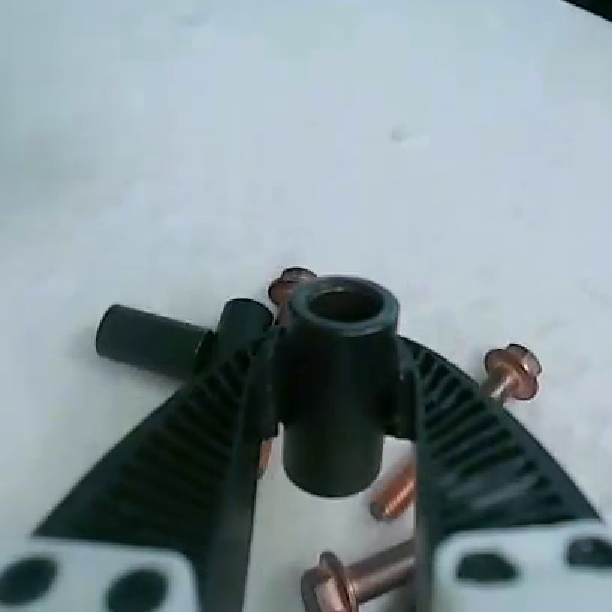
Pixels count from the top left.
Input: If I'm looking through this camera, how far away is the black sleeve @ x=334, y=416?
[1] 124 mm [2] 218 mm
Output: 1
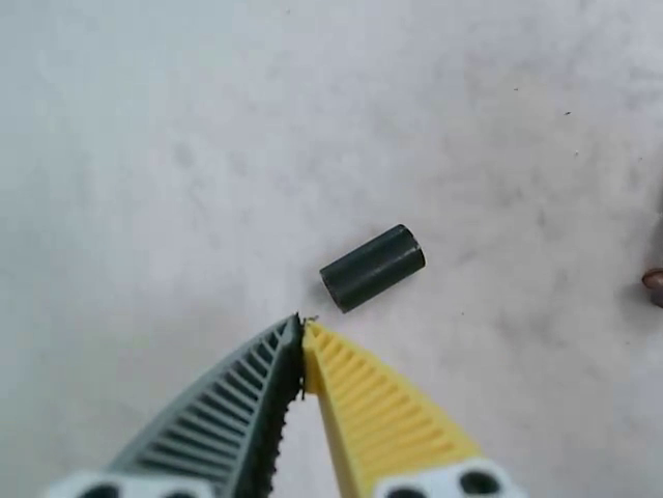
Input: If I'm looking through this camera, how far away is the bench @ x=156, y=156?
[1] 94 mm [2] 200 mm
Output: 2
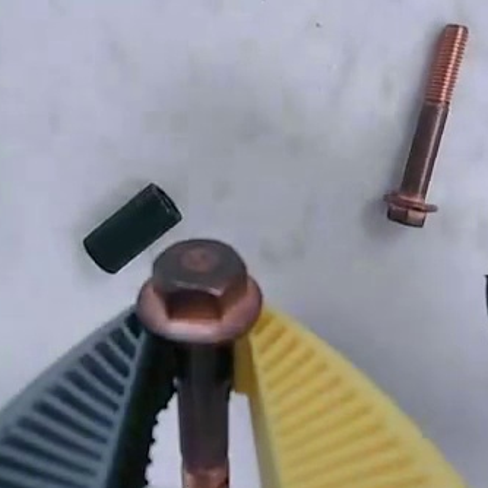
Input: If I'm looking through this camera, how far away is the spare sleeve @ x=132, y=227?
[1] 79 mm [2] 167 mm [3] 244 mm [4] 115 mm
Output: 3
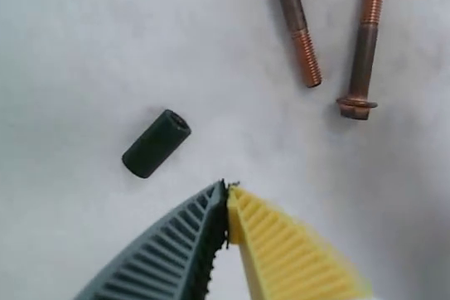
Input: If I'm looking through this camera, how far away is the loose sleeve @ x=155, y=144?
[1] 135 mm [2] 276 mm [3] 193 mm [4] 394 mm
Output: 3
